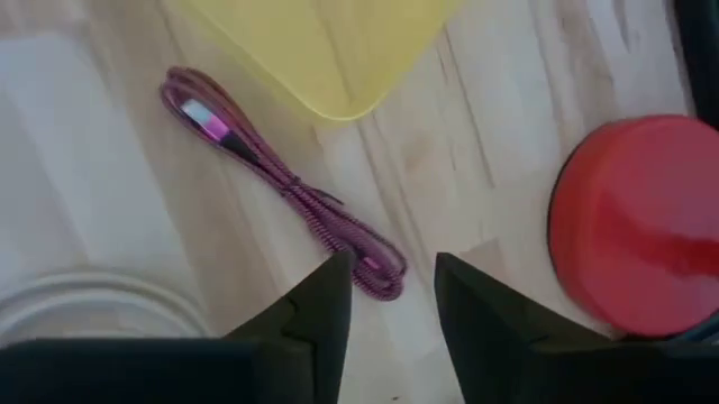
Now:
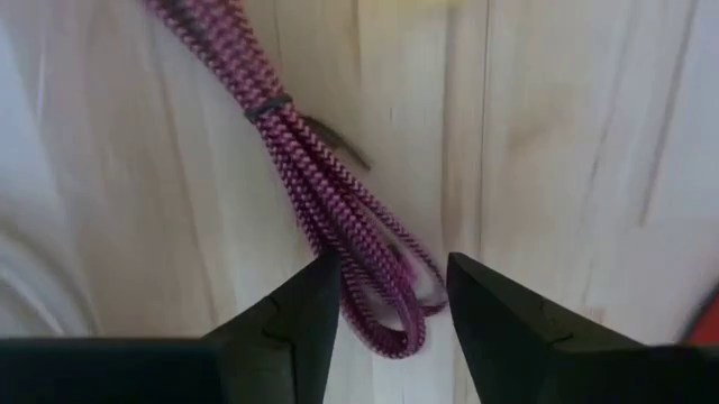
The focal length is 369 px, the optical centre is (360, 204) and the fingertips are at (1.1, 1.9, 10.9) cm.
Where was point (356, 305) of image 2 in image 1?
[360, 277]
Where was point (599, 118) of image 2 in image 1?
[444, 138]
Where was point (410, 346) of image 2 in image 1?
[394, 294]
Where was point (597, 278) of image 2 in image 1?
[483, 224]
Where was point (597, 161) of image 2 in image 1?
[453, 162]
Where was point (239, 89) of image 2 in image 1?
[278, 179]
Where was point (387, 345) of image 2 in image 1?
[379, 292]
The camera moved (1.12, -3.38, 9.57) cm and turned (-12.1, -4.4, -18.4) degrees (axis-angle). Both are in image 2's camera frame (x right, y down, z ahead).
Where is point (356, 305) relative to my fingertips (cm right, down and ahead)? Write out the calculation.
Same point in image 1: (360, 277)
Lens distortion: small
Without the rotation = (360, 277) rotated by (12.1, 4.4, 18.4) degrees = (377, 200)
Disparity in y = 200 - 305 = -105 px
Pixels from centre = 200 - 204 = -4 px
Depth = (focal length * move down - pixels from centre * move ahead) / disparity = (369 * (-3.38) - (-4) * 9.57) / (-105) = (-1247.22 - (-38.28)) / (-105) = -1208.94 / (-105) = 11.5 cm
Right of the camera = (x - centre x) * depth / focal length = (356 - 360) * 11.5 / 369 = -0.1 cm
Down from the camera = (y - centre y) * depth / focal length = (305 - 204) * 11.5 / 369 = 3.1 cm
Offset = (right, down, depth) - fingertips = (-0.1, 3.1, 11.5) - (1.1, 1.9, 10.9) = (-1.2, 1.2, 0.6) cm
Between the fingers? maybe
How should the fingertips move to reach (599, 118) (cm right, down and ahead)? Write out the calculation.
Same point in image 1: (444, 138)
Lens distortion: small
Without the rotation = (444, 138) rotated by (12.1, 4.4, 18.4) degrees = (511, 90)
Disparity in x = 511 - 599 = -88 px
Pixels from centre = 511 - 360 = 151 px
Depth = (focal length * move right - pixels from centre * move ahead) / disparity = (369 * 1.12 - 151 * 9.57) / (-88) = (413.28 - 1445.07) / (-88) = -1031.79 / (-88) = 11.7 cm
Right of the camera = (x - centre x) * depth / focal length = (599 - 360) * 11.7 / 369 = 7.6 cm
Down from the camera = (y - centre y) * depth / focal length = (118 - 204) * 11.7 / 369 = -2.7 cm
Offset = (right, down, depth) - fingertips = (7.6, -2.7, 11.7) - (1.1, 1.9, 10.9) = (6.5, -4.6, 0.8) cm
Between the fingers? no
